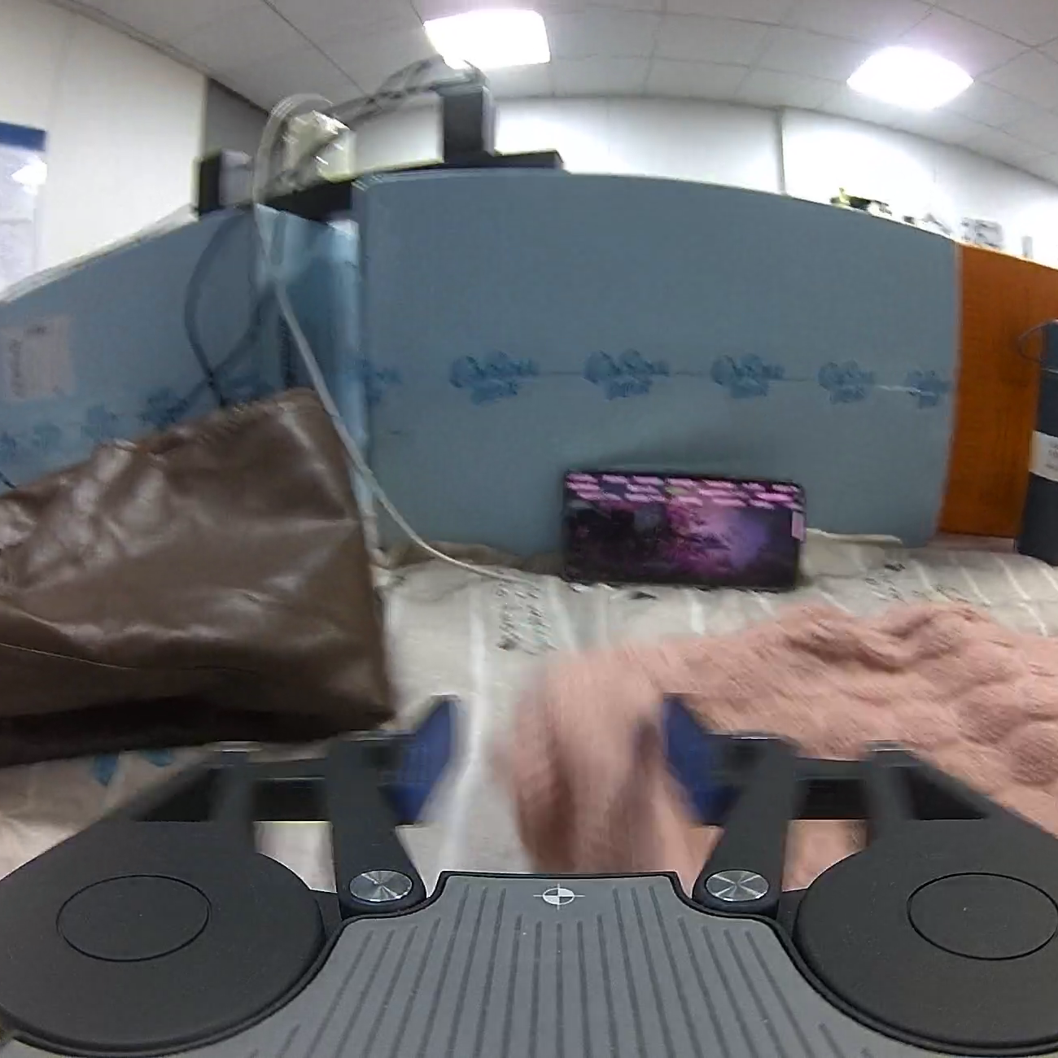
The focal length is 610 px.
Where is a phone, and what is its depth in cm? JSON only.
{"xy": [633, 526], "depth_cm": 39.0}
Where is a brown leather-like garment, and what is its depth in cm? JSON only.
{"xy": [172, 589], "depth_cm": 20.9}
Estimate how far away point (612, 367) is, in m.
0.378
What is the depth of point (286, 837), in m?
0.162
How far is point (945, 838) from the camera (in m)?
0.061
